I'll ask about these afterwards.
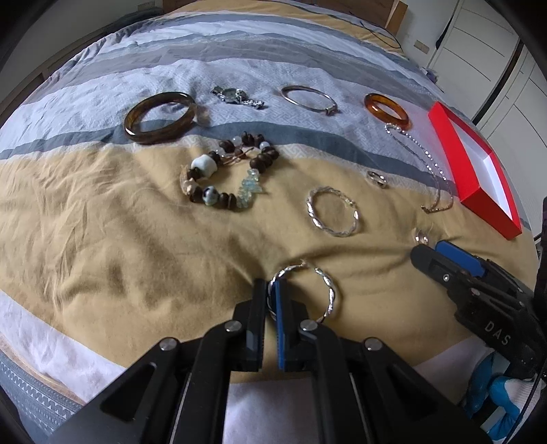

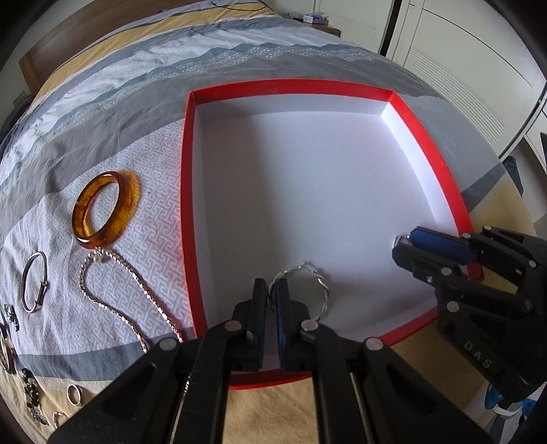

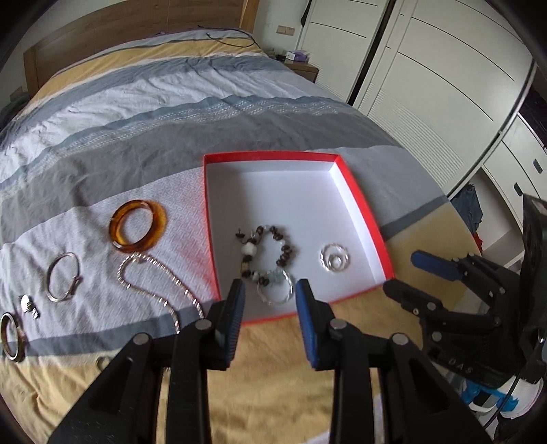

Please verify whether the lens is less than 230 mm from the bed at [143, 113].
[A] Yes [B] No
B
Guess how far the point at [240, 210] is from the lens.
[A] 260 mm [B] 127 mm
A
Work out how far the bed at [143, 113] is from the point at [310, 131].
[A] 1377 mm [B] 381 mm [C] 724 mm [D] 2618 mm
B
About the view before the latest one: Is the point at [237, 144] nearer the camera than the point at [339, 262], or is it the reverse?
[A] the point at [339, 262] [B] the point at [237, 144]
A
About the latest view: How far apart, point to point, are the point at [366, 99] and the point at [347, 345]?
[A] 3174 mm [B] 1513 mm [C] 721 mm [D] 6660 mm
B
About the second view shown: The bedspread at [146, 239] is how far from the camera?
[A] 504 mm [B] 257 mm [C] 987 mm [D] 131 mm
D
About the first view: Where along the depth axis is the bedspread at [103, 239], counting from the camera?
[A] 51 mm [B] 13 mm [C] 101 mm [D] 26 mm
C
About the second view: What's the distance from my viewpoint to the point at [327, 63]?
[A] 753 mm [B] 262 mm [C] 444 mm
B
